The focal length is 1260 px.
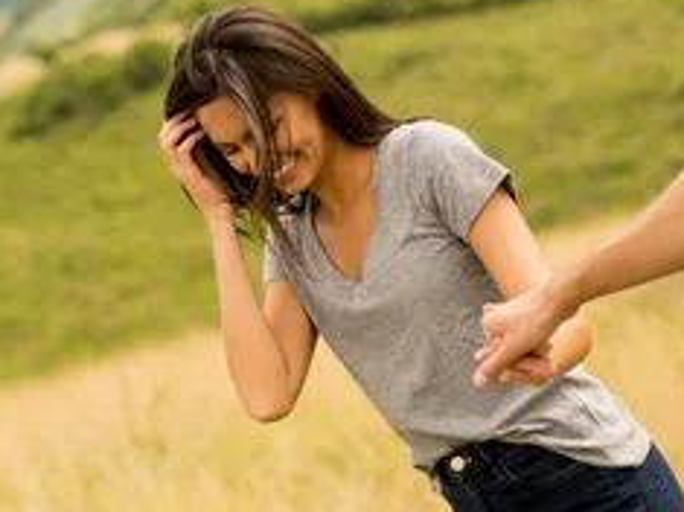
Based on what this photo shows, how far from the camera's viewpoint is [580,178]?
1560 inches

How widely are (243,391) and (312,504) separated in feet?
10.1

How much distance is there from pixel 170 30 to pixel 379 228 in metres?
60.4

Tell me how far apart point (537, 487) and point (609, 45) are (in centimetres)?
4789

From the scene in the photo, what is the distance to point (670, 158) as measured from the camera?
38.0 m

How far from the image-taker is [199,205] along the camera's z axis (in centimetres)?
281

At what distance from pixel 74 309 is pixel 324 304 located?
131ft

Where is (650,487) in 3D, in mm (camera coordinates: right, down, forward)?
(591, 443, 2409)

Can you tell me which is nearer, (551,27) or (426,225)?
(426,225)

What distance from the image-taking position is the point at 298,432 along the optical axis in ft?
25.0

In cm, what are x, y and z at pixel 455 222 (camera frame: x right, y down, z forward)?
(22, -6, 243)

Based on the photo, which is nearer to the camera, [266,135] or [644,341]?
[266,135]

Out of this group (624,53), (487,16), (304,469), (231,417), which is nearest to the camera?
(304,469)

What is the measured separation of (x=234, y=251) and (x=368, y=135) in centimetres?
41

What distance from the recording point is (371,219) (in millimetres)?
2591

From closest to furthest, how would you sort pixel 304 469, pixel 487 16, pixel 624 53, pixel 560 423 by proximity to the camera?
pixel 560 423 → pixel 304 469 → pixel 624 53 → pixel 487 16

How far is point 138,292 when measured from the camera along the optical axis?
4173cm

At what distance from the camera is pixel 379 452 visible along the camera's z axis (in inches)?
250

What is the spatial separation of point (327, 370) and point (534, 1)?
49459 millimetres

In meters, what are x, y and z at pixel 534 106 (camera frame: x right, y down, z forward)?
(7.00, -5.46, 45.88)

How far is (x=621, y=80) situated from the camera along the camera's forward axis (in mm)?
44756

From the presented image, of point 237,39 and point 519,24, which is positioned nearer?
point 237,39

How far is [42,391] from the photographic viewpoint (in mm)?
15458
